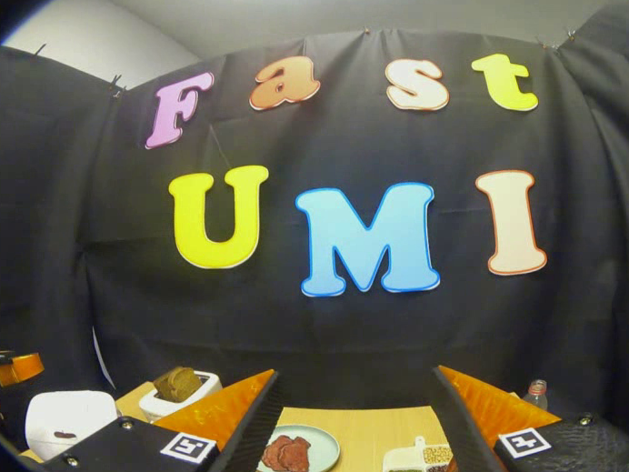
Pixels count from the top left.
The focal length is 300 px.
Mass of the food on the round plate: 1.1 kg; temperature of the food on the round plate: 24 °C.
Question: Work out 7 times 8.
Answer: 56

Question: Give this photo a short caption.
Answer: Gripper facing a colorful letter display

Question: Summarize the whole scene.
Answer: A gripper with two orange and black fingers reaches toward a table holding a few dishes and containers. Behind the table hangs a black cloth decorated with large, colorful cut-out letters.

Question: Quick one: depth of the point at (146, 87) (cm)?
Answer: 68.1 centimeters.

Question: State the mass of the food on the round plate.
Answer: 1.1 kg

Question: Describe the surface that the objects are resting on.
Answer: They are resting on a light wooden-looking tabletop.

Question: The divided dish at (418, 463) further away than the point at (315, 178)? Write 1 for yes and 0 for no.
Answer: 0

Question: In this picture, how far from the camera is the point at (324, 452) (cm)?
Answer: 43.1 centimeters.

